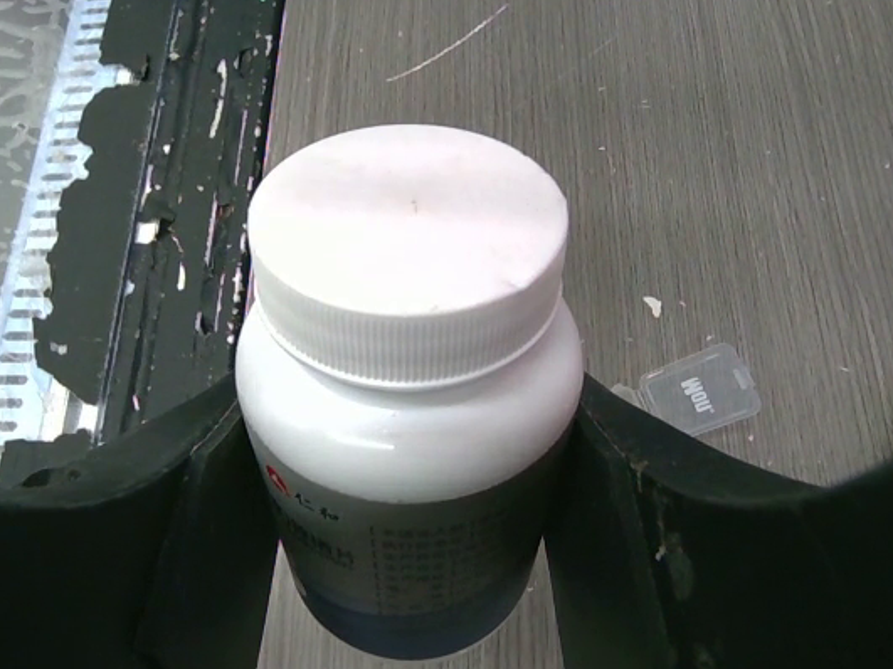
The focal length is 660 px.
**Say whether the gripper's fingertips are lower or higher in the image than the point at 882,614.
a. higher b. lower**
a.

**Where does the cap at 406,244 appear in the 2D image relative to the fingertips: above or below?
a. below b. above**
b.

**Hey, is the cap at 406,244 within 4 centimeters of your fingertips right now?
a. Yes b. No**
b.

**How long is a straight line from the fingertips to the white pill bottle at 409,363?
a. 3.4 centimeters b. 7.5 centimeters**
b.

